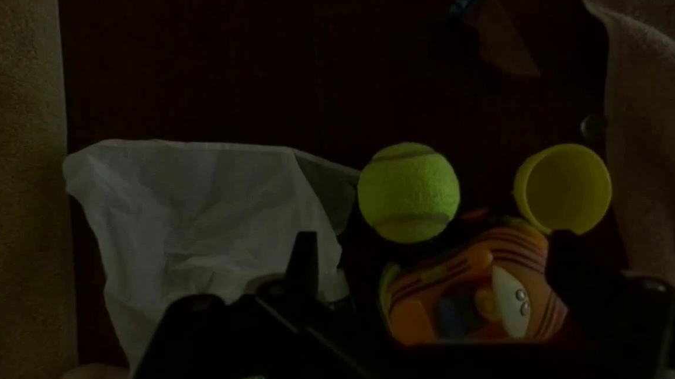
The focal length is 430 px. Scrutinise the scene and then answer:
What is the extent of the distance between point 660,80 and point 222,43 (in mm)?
285

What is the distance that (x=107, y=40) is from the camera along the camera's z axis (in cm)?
29.8

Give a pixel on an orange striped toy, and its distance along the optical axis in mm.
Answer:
(474,250), 262 mm

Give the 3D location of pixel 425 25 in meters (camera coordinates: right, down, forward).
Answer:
(0.061, -0.113, 0.293)

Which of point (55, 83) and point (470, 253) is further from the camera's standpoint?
point (55, 83)

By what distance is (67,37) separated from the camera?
297 millimetres

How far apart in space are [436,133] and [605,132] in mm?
119

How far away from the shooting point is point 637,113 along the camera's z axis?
0.917 feet

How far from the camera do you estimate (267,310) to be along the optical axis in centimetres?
10.8

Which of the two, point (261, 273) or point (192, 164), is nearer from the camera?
point (261, 273)

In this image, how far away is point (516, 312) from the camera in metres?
0.244

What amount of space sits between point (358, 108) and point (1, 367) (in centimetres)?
30.2

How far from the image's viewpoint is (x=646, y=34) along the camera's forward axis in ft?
0.830

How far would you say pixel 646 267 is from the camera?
29.4 cm

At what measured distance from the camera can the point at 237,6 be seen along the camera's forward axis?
0.296m

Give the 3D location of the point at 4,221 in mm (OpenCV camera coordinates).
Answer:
(-221, 21, 296)

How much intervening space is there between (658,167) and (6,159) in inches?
17.29

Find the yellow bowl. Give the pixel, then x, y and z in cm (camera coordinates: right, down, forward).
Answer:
(564, 189), at (15.3, 0.0, 28.2)

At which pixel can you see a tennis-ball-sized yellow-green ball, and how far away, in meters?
[408, 192], 0.250 meters
